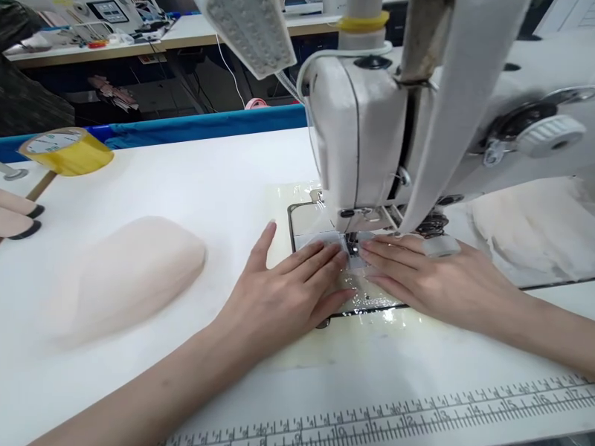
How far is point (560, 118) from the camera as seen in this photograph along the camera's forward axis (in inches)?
2.29

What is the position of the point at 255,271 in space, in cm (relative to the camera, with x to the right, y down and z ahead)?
(-3.7, 5.7, 21.9)

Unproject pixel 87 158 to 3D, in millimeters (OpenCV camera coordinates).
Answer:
(-333, -138, 416)

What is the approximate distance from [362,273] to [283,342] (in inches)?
4.27

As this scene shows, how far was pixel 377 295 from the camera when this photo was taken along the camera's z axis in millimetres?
229

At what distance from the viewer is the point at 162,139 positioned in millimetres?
561

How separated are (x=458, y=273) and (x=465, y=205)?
0.150 metres

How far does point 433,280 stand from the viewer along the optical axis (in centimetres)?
17.2

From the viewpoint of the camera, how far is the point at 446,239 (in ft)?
0.406

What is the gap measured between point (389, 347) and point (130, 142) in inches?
27.07

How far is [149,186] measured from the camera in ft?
1.260

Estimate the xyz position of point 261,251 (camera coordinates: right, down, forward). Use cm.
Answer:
(-3.2, 3.5, 22.5)

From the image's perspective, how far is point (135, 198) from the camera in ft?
1.217

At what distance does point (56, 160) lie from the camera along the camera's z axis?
42.1 centimetres

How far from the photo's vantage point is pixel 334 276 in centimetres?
22.5
